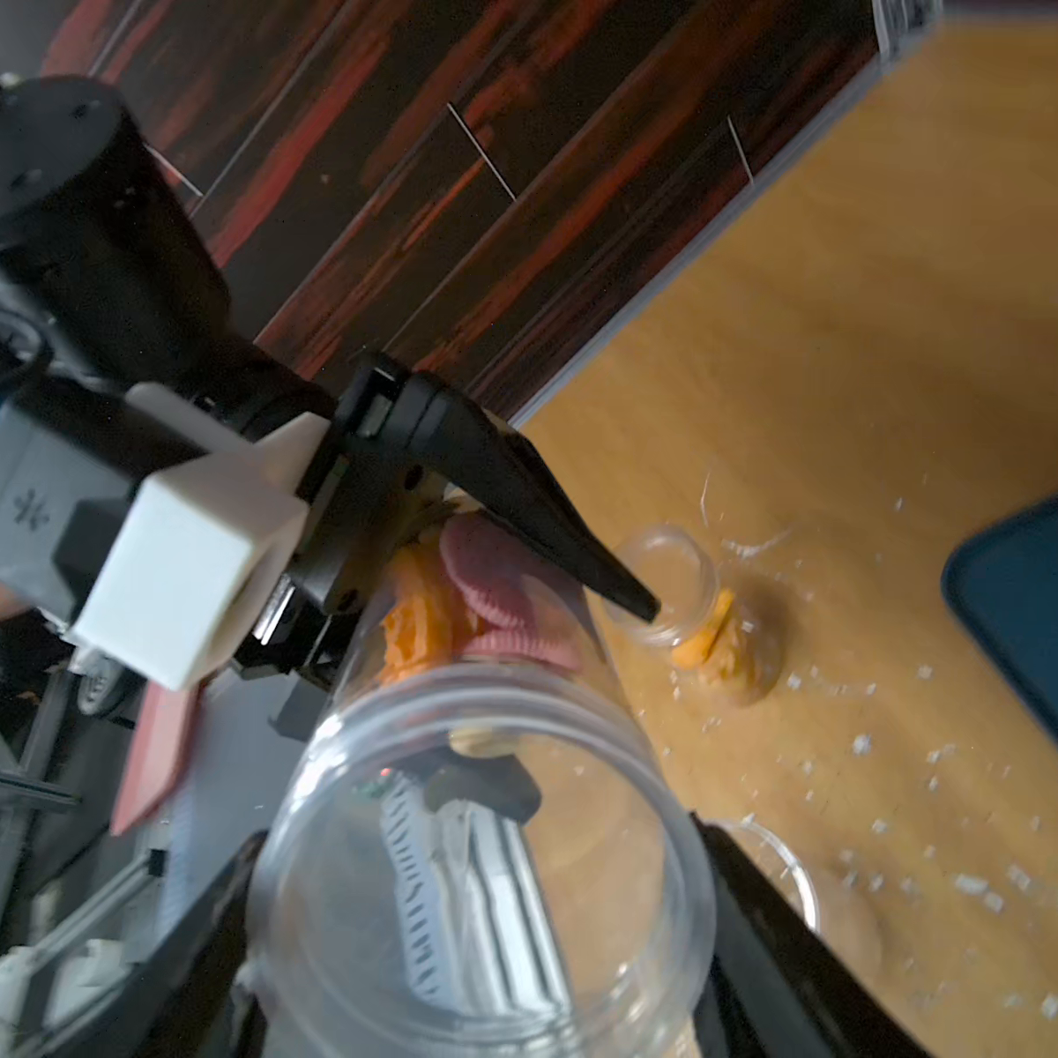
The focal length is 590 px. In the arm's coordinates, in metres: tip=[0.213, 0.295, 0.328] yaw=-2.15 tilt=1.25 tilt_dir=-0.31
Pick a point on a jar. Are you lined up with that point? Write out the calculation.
Jar: at (486, 878)
Spot straight below the gripper: (478, 862)
Gap right in the picture ~ 0.008 m
Gap up in the picture ~ -0.005 m
Picture right, in the arm's axes = (cos(yaw), sin(yaw)) = (cos(-2.15), sin(-2.15)) = (-0.547, -0.837)
Picture up, in the arm's axes = (-sin(yaw), cos(yaw)) = (0.837, -0.547)
Move = gap right * picture right + gap up * picture up = 0.008 * (-0.547, -0.837) + (-0.005) * (0.837, -0.547) = (-0.009, -0.004) m
Goal = tip + move = (0.213, 0.295) + (-0.009, -0.004) = (0.204, 0.291) m
Distance to move = sqrt((-0.009)**2 + (-0.004)**2) = 0.010 m
Lined up (within 0.02 m)? 0.010 < 0.02, so yes
